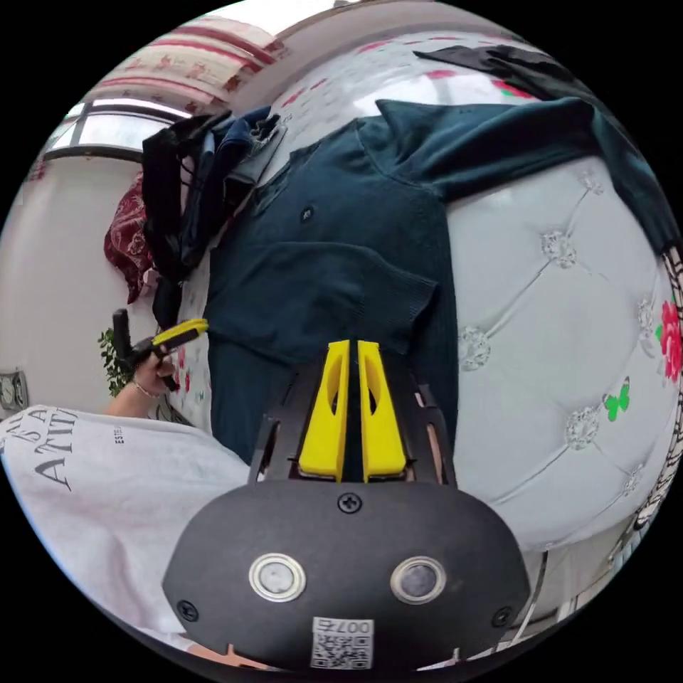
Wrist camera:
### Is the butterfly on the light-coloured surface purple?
No, the butterfly is green.

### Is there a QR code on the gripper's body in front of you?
Yes, there is.

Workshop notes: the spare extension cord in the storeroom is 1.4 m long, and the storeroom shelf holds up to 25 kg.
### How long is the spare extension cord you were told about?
1.4 m

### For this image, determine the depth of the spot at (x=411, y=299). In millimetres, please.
152

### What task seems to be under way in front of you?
A dark long-sleeved garment seems to be getting folded on the padded surface.

